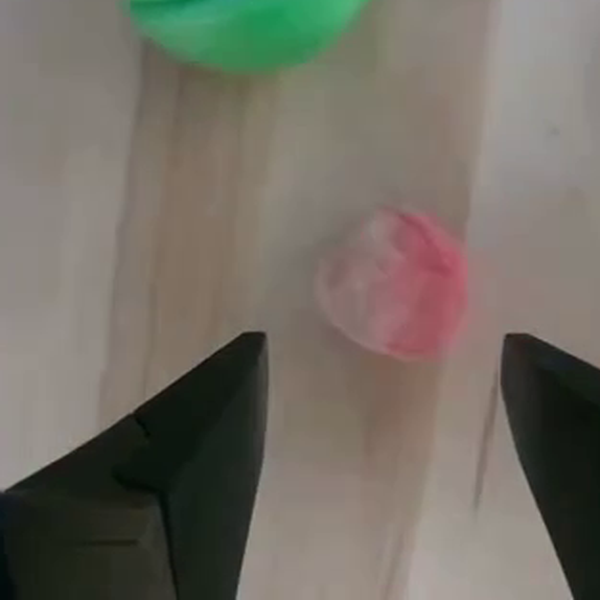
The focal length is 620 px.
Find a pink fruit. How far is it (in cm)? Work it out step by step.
Position in the image: (390, 280)
Edge pixels: (351, 238), (451, 339)
Apparent size = √((451 - 351)² + (339 - 238)²) = 142 px
Real size ≈ 2.9 cm
Depth = focal length × real size / apparent size = 620 × 2.9 / 142 = 12.7 cm
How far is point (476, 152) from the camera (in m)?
0.129
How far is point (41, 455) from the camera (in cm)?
14.1
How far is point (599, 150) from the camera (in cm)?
12.5
